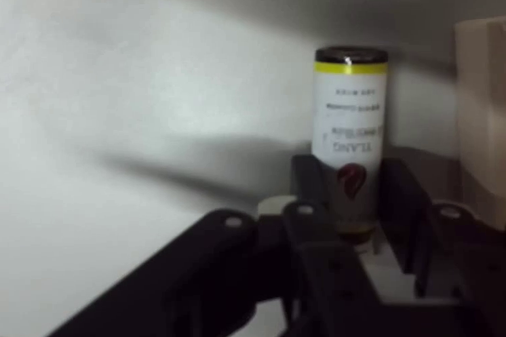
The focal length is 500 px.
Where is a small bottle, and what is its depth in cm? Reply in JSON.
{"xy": [350, 67], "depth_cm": 16.1}
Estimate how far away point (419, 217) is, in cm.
13.2
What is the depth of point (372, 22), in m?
0.177
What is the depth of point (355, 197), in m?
0.165
